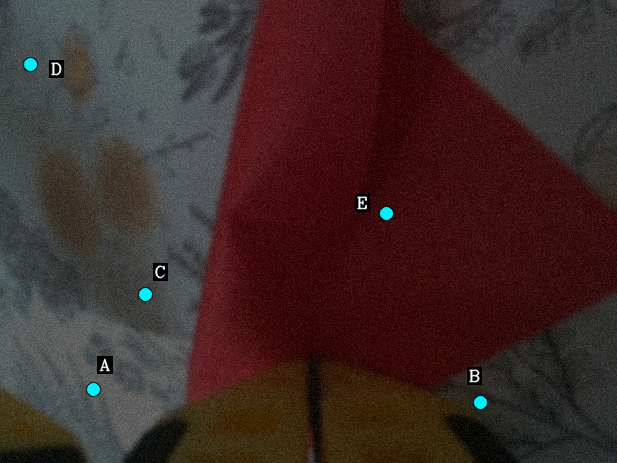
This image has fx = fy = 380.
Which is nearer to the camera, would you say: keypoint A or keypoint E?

Keypoint E

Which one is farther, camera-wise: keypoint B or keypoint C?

Keypoint C

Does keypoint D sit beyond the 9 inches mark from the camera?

No

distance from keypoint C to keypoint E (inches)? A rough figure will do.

4 inches

